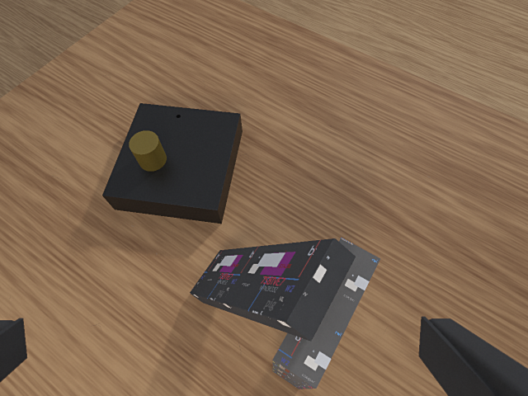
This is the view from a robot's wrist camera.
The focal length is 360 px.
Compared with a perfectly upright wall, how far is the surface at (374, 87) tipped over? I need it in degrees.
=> 90
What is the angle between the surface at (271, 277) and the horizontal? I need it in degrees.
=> 59
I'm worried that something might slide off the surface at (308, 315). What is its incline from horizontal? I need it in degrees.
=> 31
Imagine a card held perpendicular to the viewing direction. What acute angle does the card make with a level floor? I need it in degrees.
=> 28
